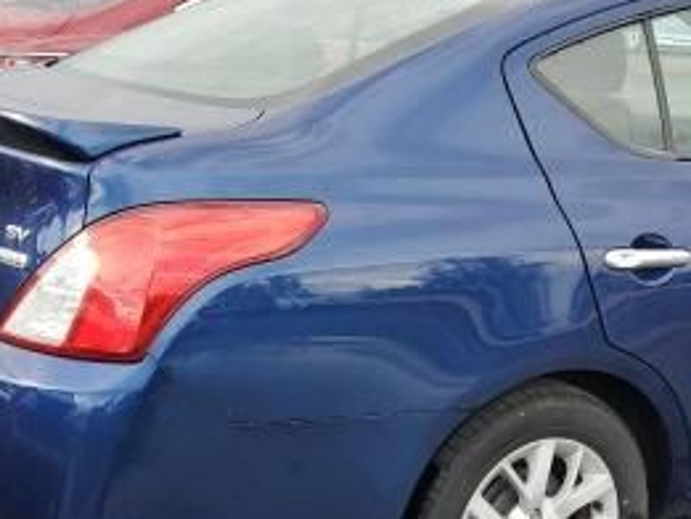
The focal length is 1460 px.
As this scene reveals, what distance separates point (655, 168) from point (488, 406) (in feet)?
2.34

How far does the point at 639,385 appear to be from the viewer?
3322 millimetres

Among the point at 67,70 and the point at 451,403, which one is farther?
the point at 67,70

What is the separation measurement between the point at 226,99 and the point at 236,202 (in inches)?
21.5

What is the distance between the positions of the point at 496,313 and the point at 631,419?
1.96 feet

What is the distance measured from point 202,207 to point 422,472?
738 millimetres

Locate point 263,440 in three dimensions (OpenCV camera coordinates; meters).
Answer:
(-0.16, 0.36, 2.91)

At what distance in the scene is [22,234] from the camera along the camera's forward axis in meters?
2.99

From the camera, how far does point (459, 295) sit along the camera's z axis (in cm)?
303

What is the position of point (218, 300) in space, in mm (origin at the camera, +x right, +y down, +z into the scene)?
(-239, 80, 2829)

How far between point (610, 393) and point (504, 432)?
1.18 ft

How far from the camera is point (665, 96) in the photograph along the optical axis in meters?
3.49

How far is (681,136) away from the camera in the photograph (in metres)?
3.47

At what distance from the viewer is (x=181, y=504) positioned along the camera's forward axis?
2892mm

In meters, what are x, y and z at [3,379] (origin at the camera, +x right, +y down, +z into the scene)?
(-0.65, 0.23, 2.90)

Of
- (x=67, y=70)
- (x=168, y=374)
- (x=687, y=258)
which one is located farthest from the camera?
(x=67, y=70)

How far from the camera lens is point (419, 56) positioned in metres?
3.29

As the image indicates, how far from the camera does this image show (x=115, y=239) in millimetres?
2851

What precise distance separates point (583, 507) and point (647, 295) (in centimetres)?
53

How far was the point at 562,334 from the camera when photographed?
10.3 ft

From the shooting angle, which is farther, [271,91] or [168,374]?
[271,91]

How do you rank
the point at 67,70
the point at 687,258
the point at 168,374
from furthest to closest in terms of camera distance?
1. the point at 67,70
2. the point at 687,258
3. the point at 168,374
